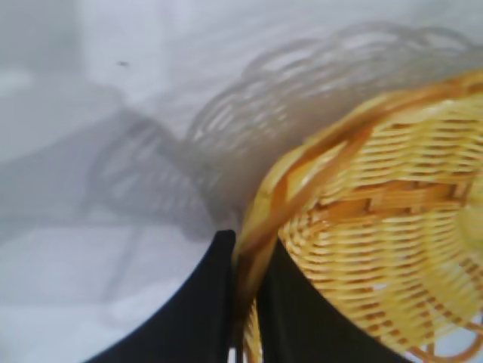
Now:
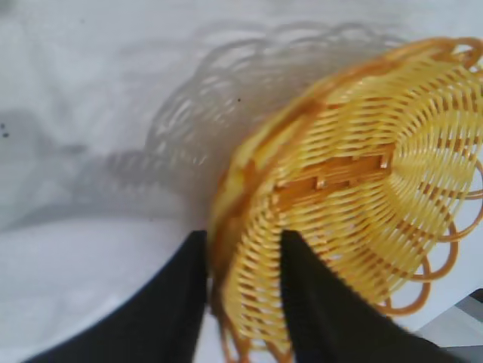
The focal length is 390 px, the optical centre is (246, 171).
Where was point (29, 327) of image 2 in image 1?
out of view
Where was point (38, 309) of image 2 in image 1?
out of view
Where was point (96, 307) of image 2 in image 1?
out of view
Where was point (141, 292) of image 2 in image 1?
on the gripper
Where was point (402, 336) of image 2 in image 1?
on the gripper
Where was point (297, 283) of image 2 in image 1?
on the gripper
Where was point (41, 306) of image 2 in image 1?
out of view
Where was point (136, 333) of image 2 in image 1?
on the gripper
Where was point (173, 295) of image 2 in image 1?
on the gripper
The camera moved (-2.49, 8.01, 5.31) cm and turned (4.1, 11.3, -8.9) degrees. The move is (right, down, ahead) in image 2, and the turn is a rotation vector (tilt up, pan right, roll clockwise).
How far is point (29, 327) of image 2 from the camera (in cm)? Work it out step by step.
Match in image 1: out of view, so can't triangulate
Estimated depth ≈ 15.7 cm
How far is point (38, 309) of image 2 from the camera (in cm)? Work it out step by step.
Match in image 1: out of view, so can't triangulate
Estimated depth ≈ 15.7 cm
